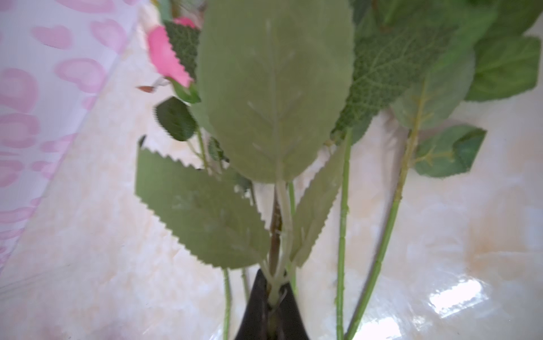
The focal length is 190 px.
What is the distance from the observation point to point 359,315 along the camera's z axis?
0.494 ft

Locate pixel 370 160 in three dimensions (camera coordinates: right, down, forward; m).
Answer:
(0.079, -0.008, 0.150)

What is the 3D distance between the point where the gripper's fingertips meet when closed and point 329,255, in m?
0.087

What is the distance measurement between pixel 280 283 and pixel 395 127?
0.438 feet

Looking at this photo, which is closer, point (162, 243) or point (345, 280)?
point (345, 280)

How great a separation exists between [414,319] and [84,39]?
0.488 metres

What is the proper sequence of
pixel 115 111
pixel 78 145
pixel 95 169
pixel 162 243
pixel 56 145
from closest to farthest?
pixel 162 243 → pixel 115 111 → pixel 95 169 → pixel 78 145 → pixel 56 145

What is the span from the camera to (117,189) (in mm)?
286

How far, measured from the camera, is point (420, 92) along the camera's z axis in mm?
116

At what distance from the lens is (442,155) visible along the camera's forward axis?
0.126 m

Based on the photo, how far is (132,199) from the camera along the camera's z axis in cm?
27.1

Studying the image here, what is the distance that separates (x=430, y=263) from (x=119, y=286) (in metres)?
0.383

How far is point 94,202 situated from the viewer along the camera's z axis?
1.023 ft

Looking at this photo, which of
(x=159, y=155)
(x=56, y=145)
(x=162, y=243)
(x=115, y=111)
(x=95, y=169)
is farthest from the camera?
(x=56, y=145)

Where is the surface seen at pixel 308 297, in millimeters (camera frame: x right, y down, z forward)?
(35, 105, 169)

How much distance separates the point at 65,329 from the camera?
0.347 meters

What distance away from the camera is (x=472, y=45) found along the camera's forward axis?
10.2 cm

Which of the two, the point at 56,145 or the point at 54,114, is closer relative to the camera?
the point at 54,114

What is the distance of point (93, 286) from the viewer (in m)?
0.311

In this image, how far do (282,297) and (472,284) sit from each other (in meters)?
0.144

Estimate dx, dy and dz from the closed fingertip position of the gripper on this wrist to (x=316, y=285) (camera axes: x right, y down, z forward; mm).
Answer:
(42, 44, 72)

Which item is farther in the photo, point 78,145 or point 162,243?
point 78,145

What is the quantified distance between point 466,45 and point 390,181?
8.4 cm

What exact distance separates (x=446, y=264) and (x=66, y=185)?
0.544 m

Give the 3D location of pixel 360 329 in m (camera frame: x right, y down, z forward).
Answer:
(0.073, 0.120, 0.153)

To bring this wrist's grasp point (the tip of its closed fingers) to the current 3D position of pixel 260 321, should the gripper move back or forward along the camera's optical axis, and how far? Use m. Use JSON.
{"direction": "back", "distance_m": 0.032}

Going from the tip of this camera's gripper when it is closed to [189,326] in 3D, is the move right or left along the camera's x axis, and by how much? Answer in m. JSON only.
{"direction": "left", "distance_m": 0.094}
